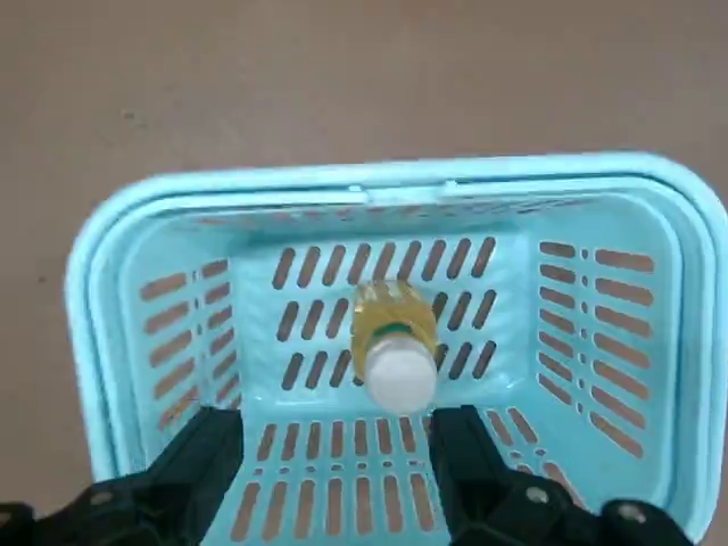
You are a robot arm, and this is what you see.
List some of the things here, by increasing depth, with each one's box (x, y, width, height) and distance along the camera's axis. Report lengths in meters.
- yellow bottle: [351, 281, 87, 133], 0.256 m
- light blue plastic basket: [66, 154, 662, 392], 0.318 m

